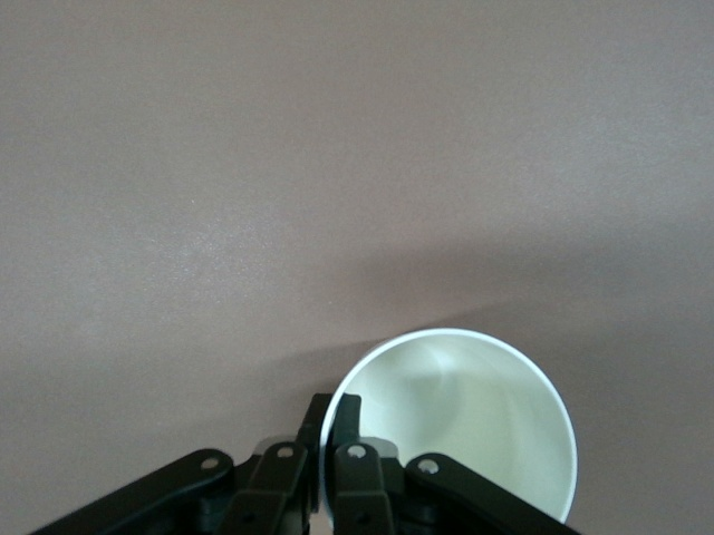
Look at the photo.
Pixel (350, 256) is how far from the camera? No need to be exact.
208 mm

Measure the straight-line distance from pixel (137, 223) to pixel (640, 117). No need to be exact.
249 mm

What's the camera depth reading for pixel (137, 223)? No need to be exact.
208 mm

